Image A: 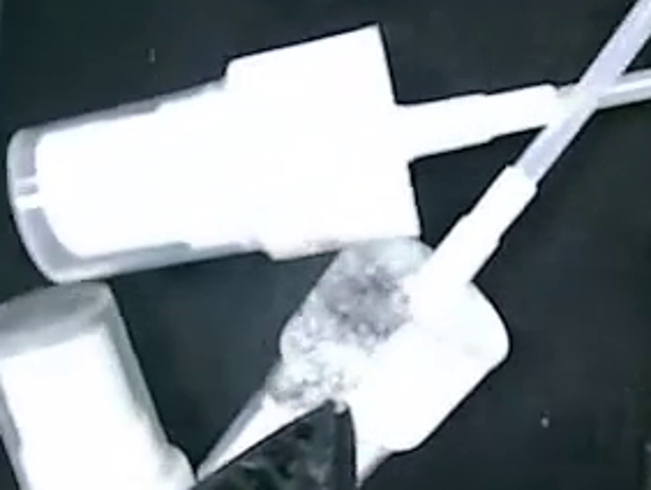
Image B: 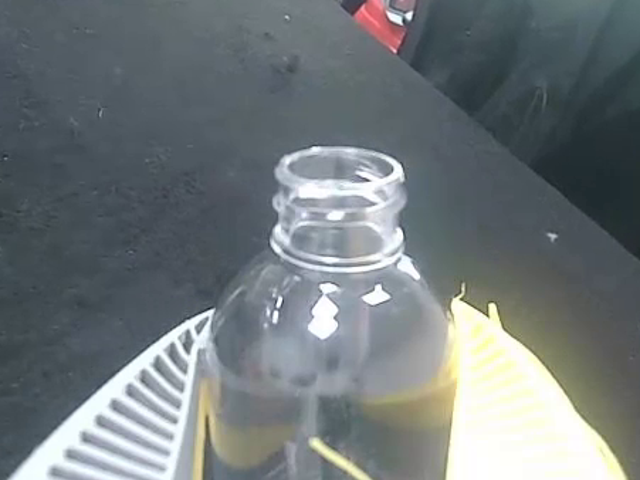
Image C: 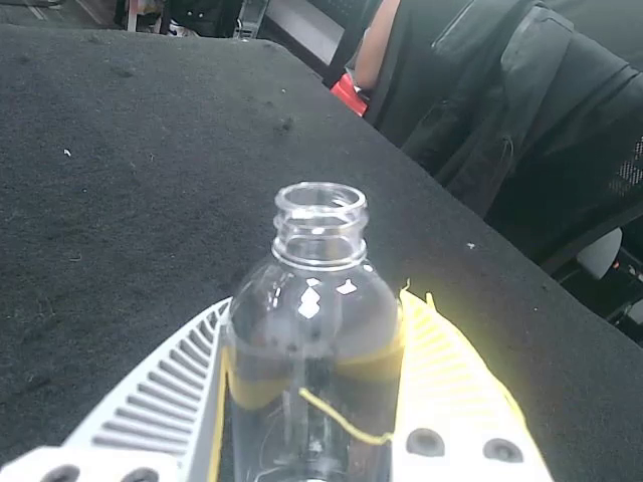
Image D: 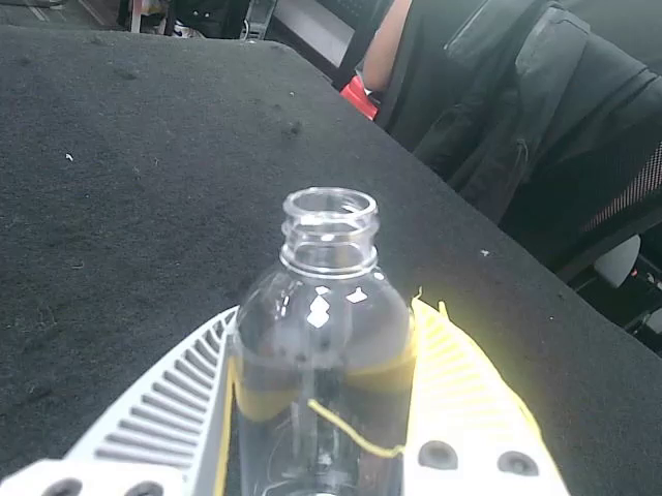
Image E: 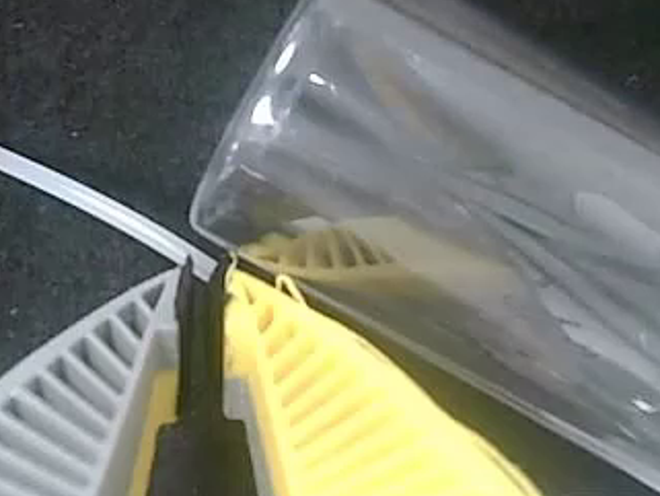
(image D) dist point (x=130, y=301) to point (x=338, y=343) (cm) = 17
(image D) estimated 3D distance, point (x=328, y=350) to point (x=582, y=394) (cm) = 30
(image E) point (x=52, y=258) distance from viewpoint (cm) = 14
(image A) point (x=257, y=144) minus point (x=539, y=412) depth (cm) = -3
